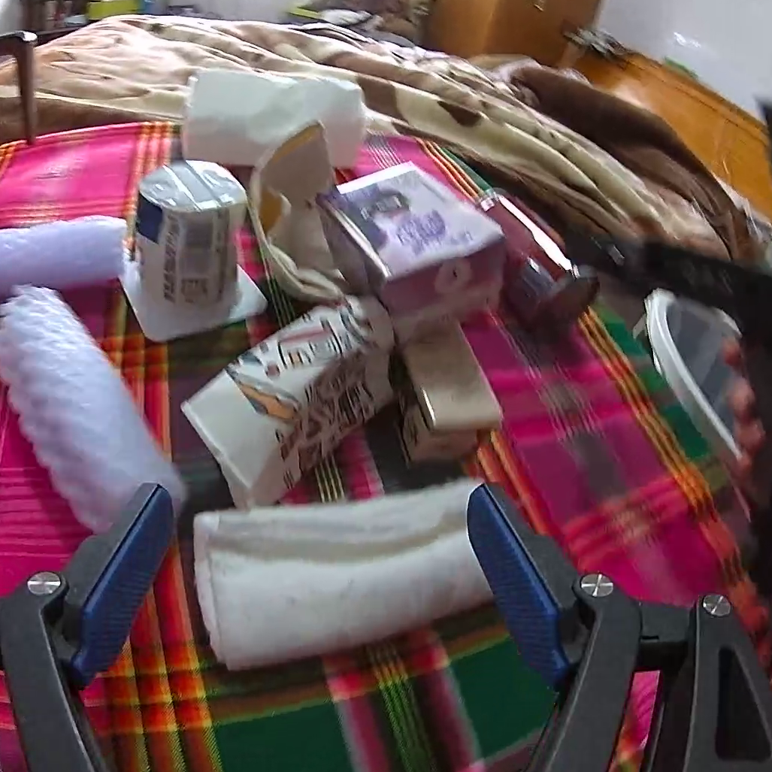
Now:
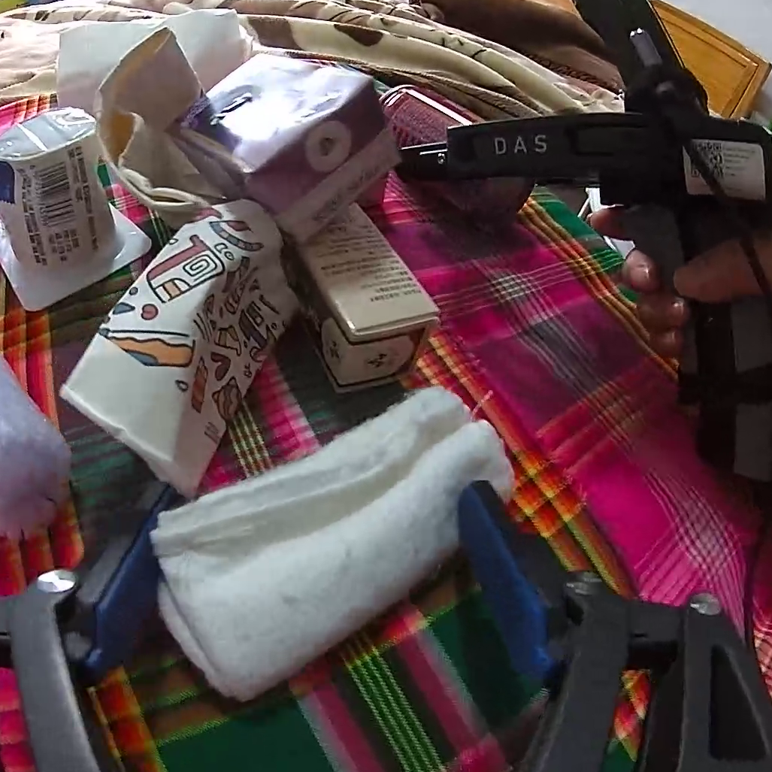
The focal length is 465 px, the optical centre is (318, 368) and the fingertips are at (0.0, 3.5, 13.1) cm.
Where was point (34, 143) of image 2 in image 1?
[185, 194]
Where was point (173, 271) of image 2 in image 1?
[300, 344]
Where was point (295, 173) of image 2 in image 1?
[420, 287]
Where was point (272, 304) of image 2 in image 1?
[370, 390]
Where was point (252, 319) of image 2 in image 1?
[349, 399]
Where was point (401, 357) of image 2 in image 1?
[465, 446]
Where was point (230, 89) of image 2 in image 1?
[370, 187]
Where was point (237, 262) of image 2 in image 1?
[352, 352]
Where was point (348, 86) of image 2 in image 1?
[485, 229]
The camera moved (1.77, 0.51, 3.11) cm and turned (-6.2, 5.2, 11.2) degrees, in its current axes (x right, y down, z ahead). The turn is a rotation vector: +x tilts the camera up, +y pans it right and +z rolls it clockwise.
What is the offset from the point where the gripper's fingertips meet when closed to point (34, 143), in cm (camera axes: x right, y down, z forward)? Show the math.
Same point in image 1: (185, 194)
Lens distortion: too large to triangulate
Depth by eye ≈ 12.7 cm
Right of the camera ≈ -10.0 cm
Down from the camera ≈ -7.9 cm
From the fingertips = (right, down, depth) - fingertips = (-10.0, -7.9, 12.7) - (0.0, 3.5, 13.1) = (-10.0, -11.4, -0.4) cm
Would closing now pinch that exact spot? no
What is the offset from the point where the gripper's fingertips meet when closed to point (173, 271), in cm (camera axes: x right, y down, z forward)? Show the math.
Same point in image 1: (300, 344)
Lens distortion: too large to triangulate
Depth by eye ≈ 11.4 cm
Right of the camera ≈ -3.7 cm
Down from the camera ≈ -2.5 cm
From the fingertips = (right, down, depth) - fingertips = (-3.7, -2.5, 11.4) - (0.0, 3.5, 13.1) = (-3.7, -6.0, -1.7) cm
Would closing now pinch that exact spot? no
